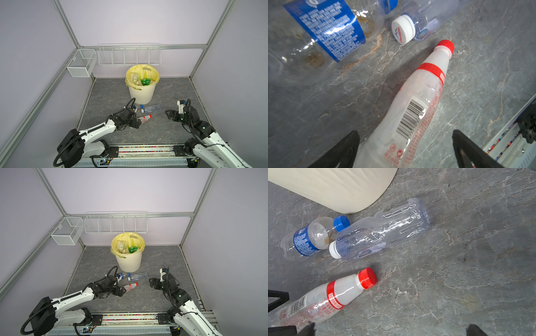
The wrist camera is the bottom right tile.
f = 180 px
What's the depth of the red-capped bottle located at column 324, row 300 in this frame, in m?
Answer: About 0.287 meters from the camera.
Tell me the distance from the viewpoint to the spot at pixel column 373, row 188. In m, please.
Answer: That's 0.312 meters.
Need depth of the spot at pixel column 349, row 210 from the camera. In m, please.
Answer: The depth is 0.347 meters.
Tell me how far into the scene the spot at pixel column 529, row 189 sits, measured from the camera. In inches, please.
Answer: The spot at pixel column 529, row 189 sits about 9.1 inches away.
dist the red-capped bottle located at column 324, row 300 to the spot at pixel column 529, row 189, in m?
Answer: 0.331 meters
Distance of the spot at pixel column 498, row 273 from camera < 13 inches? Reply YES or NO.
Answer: YES
